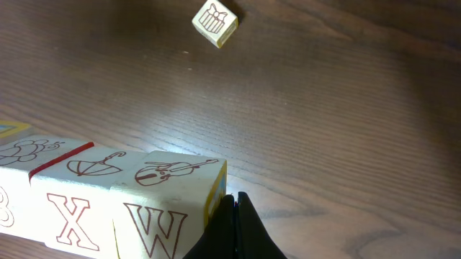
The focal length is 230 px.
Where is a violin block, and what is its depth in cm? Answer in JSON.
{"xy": [167, 194], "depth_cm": 7.6}
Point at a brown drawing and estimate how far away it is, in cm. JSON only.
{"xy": [88, 168], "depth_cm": 9.0}
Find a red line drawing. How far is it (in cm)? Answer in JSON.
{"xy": [146, 177], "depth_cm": 8.6}
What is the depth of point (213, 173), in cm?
9.1
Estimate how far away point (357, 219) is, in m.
0.252
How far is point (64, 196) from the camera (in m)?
0.083
